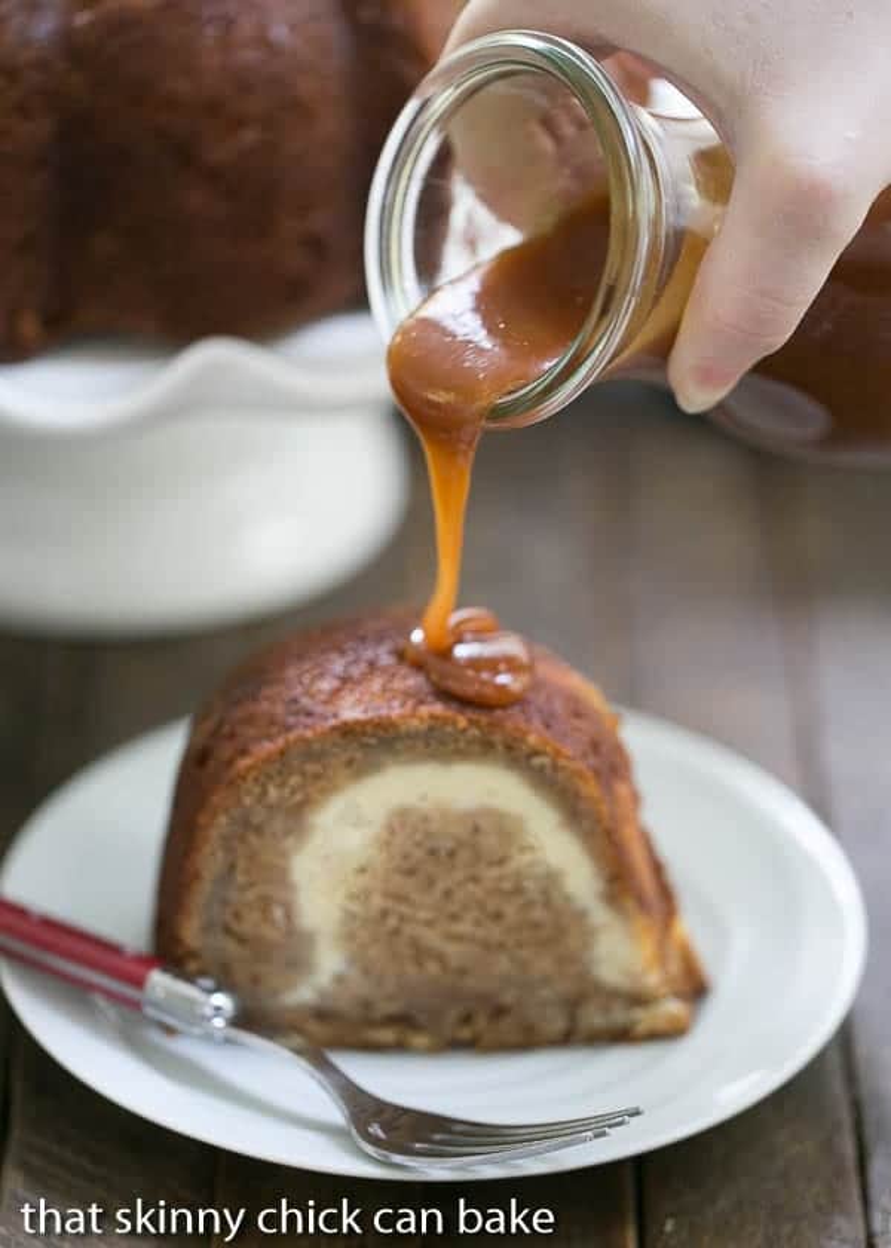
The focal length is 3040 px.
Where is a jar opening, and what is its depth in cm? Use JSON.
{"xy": [514, 192], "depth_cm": 54.7}
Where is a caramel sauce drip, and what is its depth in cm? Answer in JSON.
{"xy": [459, 401], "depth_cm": 51.7}
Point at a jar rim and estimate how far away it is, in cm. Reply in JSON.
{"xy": [621, 199], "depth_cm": 50.5}
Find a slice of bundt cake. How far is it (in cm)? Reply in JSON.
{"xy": [416, 856], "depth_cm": 56.8}
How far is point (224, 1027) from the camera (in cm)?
55.7
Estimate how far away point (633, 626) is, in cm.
73.0
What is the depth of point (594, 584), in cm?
75.0
